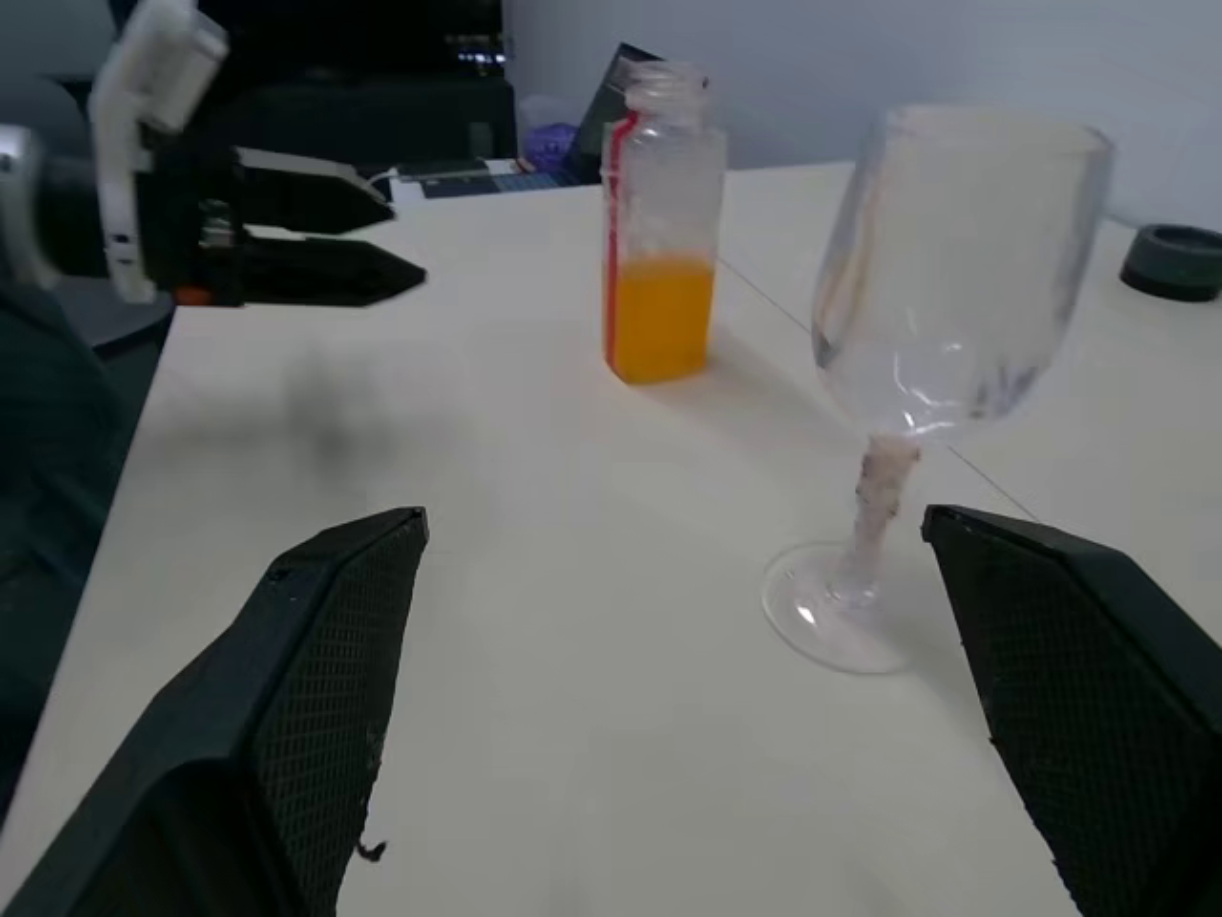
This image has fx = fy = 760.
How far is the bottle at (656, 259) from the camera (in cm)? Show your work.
Physical span ≈ 15.9 cm
Endpoints: (648, 382), (671, 64)
Span in the image = sqrt((671 - 648)^2 + (382 - 64)^2) = 319 px
Distance = focal length * physical span / span in the image = 760 * 15.9 / 319 = 37.9 cm
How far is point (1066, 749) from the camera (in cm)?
7.4
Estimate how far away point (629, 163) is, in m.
0.372
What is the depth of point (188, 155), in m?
0.290
